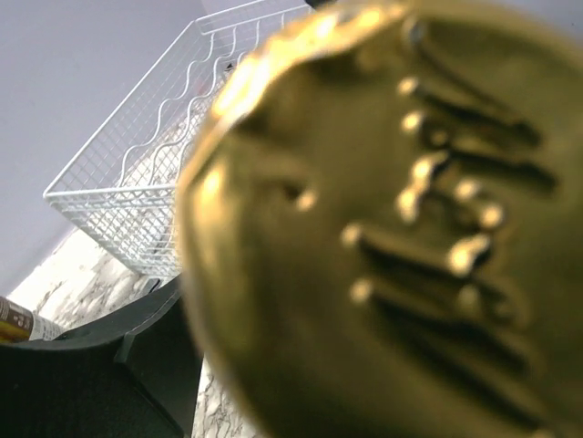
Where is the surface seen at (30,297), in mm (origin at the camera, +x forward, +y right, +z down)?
(501, -375, 106)

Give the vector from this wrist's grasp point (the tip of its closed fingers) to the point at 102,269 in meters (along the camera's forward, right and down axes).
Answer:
(0.335, -0.256, 0.044)

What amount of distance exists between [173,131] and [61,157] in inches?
7.53

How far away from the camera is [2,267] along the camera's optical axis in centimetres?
51.9

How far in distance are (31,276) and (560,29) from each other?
0.827m

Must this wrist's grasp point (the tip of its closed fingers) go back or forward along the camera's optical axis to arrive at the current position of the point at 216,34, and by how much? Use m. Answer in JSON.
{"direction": "forward", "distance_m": 0.427}

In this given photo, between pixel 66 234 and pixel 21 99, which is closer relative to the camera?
pixel 21 99

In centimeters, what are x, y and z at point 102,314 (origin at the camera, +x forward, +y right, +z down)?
(43.0, -23.3, 11.0)

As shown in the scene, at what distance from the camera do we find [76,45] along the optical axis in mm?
543

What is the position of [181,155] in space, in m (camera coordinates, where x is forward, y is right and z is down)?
(0.597, -0.189, -0.114)

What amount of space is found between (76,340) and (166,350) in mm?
27

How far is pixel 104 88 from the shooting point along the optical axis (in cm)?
59.0

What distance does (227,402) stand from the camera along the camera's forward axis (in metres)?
0.309

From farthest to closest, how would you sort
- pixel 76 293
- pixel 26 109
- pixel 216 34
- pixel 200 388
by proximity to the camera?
pixel 216 34 > pixel 26 109 > pixel 76 293 > pixel 200 388

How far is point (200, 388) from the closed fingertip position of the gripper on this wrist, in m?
0.237

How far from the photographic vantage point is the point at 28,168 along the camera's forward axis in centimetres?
52.2

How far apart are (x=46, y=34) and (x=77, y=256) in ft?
1.064

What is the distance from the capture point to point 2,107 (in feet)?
1.589

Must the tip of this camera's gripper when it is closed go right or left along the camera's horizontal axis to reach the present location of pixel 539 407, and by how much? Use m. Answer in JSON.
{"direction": "right", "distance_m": 0.031}

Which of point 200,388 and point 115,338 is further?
point 200,388

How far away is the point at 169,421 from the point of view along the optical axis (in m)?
0.093

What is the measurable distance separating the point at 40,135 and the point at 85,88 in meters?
0.102

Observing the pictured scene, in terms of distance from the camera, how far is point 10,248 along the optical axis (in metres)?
0.523

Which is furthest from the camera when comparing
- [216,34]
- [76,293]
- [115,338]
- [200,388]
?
[216,34]

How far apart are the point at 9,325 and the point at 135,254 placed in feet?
0.433

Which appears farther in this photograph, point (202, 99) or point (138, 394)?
point (202, 99)

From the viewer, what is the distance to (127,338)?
71 millimetres
